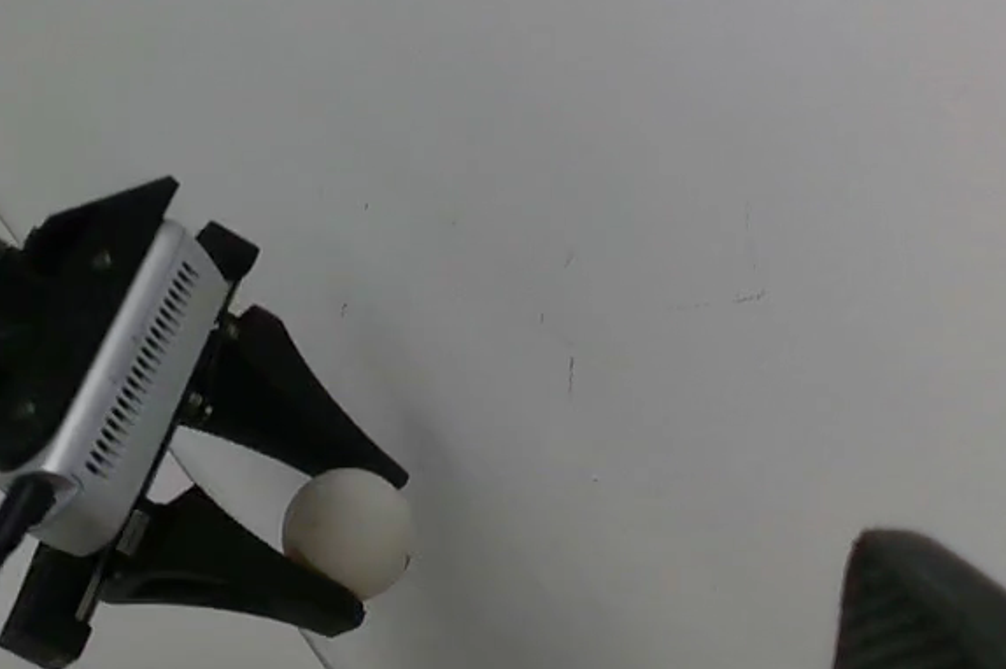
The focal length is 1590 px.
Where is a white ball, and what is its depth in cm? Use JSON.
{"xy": [346, 533], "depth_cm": 47.8}
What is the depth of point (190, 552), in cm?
44.6
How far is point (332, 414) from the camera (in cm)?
49.8
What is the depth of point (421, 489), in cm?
60.1
